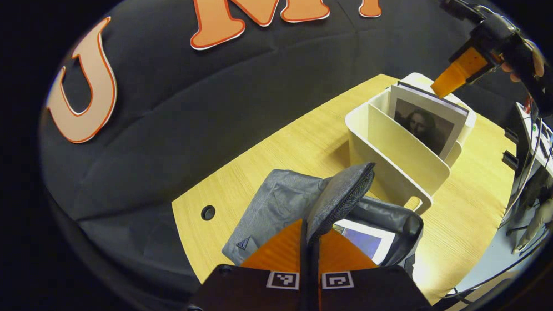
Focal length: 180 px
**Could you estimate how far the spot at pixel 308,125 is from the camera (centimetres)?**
60.9 cm from the camera.

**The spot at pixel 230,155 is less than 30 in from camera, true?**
yes

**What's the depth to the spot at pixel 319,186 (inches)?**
Roughly 16.1 in from the viewpoint.

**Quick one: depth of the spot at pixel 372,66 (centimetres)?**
Looks like 61.2 cm.

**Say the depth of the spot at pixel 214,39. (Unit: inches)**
Looks like 11.4 in.

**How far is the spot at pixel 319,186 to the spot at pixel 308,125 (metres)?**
Roughly 0.286 m.

